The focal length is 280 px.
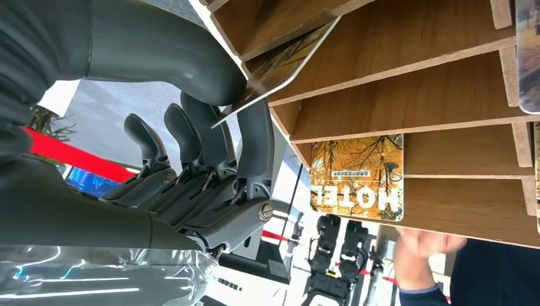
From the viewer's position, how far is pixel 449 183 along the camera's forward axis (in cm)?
14.0

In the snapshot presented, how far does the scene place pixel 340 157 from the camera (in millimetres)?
149

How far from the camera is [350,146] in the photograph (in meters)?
0.145

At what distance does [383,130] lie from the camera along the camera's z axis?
11.6 cm

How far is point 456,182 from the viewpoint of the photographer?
138 millimetres

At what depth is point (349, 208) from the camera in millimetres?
140

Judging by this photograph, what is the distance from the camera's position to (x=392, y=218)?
125 mm
